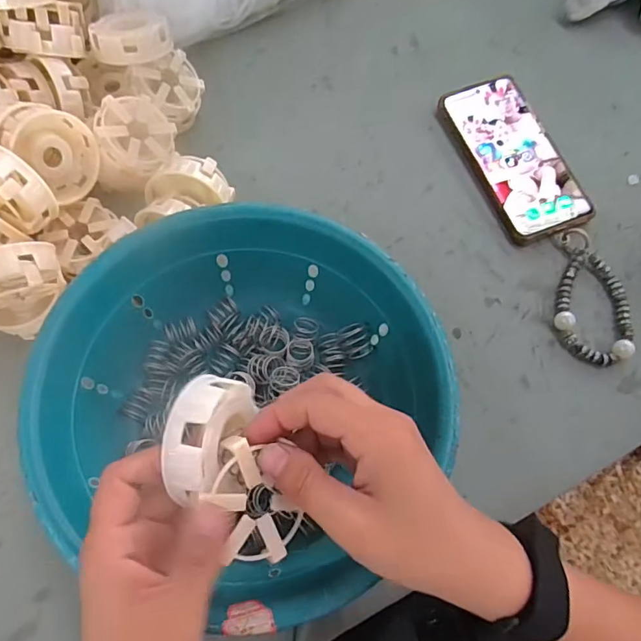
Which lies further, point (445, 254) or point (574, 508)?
point (574, 508)

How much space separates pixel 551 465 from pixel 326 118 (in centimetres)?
37.5

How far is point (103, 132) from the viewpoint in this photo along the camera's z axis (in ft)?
1.272

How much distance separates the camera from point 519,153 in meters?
0.476

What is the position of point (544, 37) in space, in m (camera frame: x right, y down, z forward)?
(0.231, -0.291, 0.549)

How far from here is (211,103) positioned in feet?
1.577

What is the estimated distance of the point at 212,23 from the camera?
0.487 meters

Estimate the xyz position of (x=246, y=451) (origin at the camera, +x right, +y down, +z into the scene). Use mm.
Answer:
(-36, 64, 224)

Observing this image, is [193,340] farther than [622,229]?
No

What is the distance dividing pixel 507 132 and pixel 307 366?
0.983 feet

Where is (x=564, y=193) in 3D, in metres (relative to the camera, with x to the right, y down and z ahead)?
(0.220, -0.113, 0.463)

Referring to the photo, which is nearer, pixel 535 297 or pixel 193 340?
pixel 193 340

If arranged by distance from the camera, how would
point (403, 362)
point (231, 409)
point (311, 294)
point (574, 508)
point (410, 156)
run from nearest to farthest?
point (231, 409) → point (403, 362) → point (311, 294) → point (410, 156) → point (574, 508)

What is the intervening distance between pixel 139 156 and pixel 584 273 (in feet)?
1.302

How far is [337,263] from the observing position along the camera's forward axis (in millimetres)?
359

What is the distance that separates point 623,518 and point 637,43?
769mm

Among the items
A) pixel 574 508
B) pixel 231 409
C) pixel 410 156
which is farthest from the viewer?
pixel 574 508

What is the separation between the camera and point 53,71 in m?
0.405

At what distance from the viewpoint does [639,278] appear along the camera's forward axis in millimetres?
446

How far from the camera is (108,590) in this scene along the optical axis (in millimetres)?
192

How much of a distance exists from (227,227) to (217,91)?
0.206 metres

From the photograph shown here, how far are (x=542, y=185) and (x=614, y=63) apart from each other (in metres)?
0.183

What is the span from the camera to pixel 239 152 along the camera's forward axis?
47.0 centimetres
